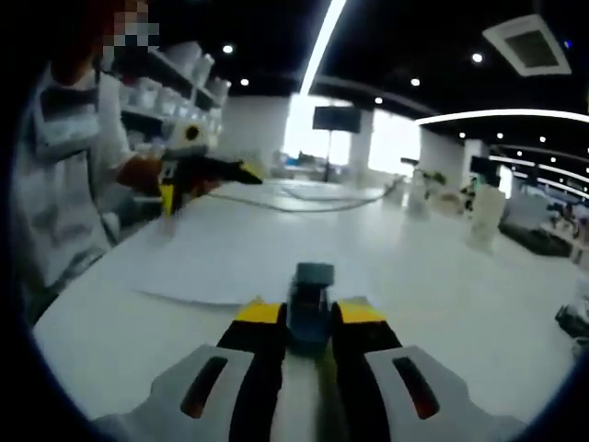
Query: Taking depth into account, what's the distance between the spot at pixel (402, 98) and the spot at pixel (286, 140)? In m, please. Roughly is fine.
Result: Approx. 3.1 m.
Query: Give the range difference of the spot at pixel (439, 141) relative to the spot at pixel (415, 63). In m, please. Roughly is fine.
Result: Approx. 2.2 m.
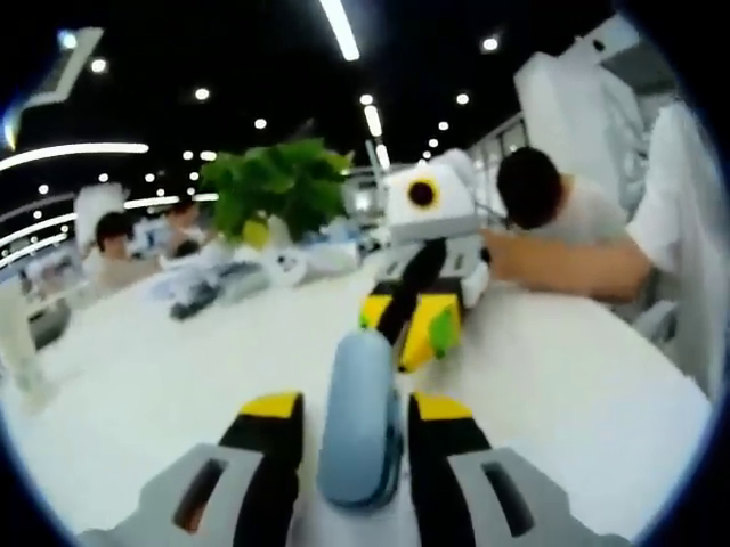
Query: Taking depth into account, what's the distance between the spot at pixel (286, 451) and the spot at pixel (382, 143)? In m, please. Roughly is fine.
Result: Approx. 5.8 m.
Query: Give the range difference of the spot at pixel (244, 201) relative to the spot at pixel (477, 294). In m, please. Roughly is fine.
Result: Approx. 0.2 m.
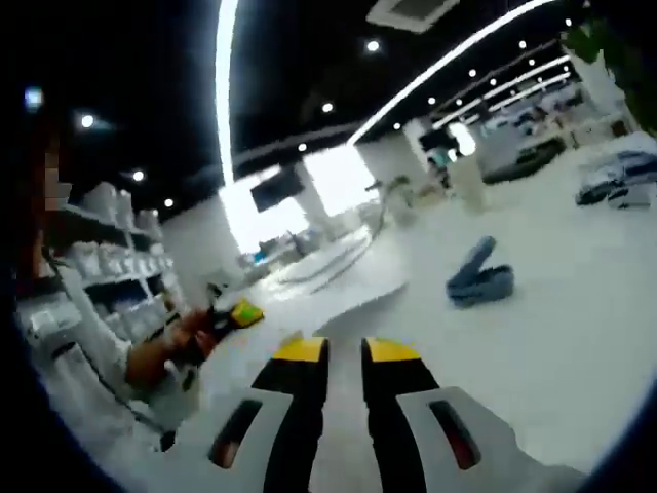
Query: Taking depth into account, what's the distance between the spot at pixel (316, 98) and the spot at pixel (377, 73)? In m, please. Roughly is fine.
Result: Approx. 1.2 m.
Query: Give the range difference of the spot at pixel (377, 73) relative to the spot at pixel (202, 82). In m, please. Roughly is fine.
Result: Approx. 1.4 m.
